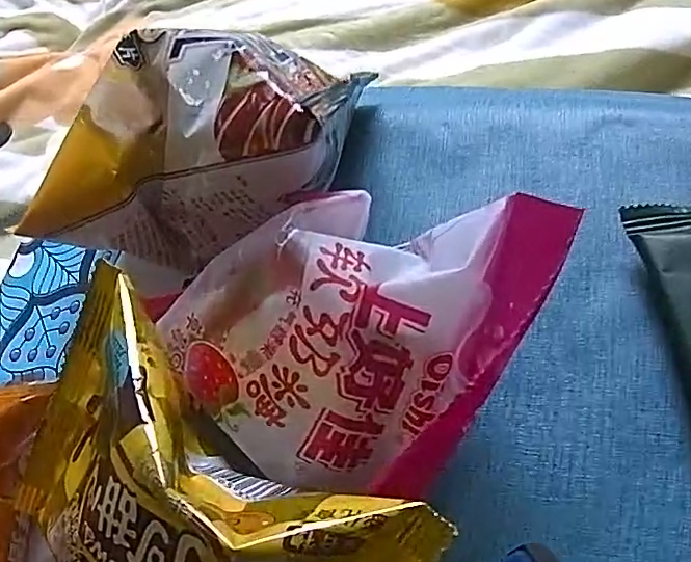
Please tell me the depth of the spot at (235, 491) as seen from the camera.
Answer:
Estimated at 132 mm.
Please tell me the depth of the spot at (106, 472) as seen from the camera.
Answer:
Estimated at 140 mm.
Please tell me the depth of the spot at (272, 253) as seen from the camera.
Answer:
Estimated at 159 mm.
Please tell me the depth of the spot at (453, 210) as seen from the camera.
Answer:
Estimated at 213 mm.
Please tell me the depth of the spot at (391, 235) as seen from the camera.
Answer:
Estimated at 214 mm.
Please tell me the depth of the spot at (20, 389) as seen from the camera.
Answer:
Estimated at 188 mm.
